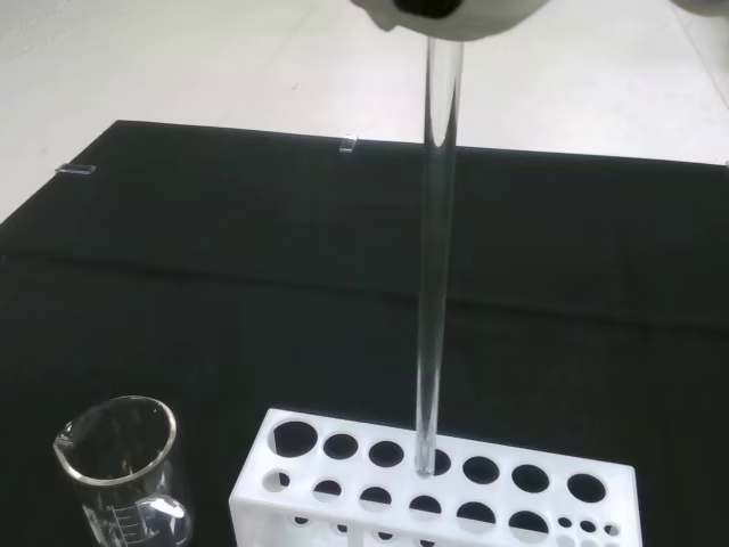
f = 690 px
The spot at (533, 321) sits 26 in from the camera.
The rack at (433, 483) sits 16 in from the camera.
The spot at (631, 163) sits 35 in from the camera.
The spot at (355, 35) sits 52 in from the camera.
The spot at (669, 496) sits 20 in from the camera.
